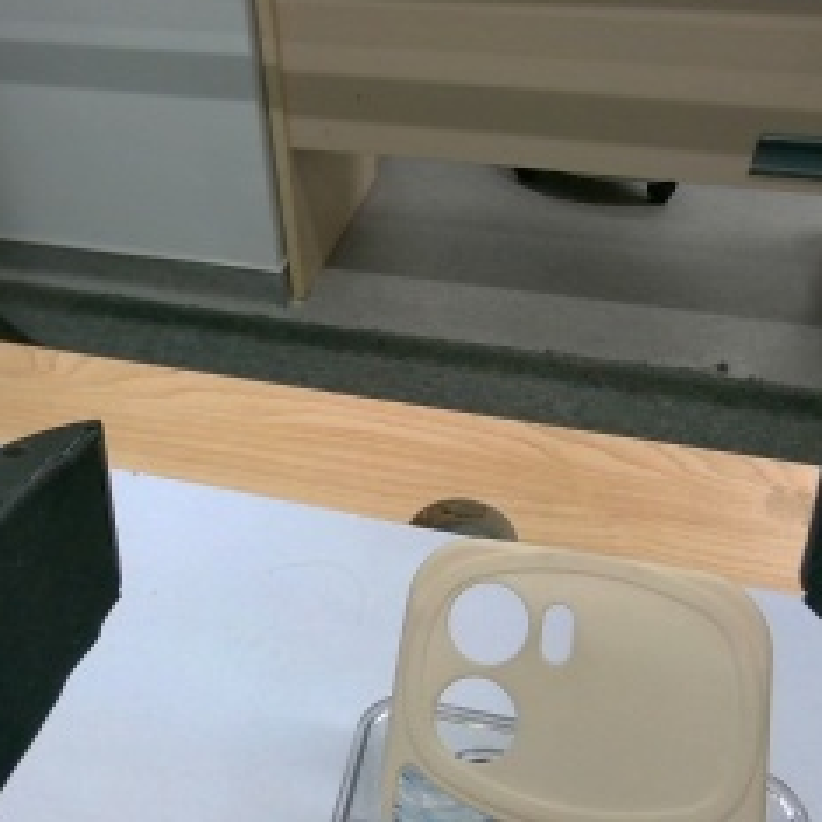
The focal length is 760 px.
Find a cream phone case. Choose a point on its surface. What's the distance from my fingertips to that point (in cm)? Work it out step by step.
Where the fingertips would meet: at (453, 445), depth ≈ 11.2 cm
Cream phone case: at (582, 680), depth ≈ 16.7 cm
Ahead = object depth - fingertip depth = 16.7 - 11.2 = 5.5 cm
Right of the fingertips ≈ 3.3 cm
Down from the fingertips ≈ 5.5 cm
Total distance = √(ahead² + right² + down²) = √(5.5² + 3.3² + 5.5²) = 8.4 cm
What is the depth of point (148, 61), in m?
1.31
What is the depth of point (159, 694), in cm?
26.3
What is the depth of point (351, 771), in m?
0.24
